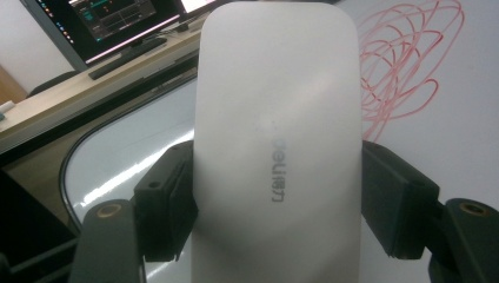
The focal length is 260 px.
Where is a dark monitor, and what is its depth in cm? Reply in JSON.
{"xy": [92, 27], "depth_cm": 136.4}
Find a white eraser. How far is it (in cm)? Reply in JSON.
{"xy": [275, 232], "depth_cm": 8.9}
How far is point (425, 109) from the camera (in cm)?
18.3
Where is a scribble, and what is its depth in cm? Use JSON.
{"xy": [407, 34], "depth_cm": 19.0}
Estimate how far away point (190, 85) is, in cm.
16.1
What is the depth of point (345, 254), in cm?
9.0
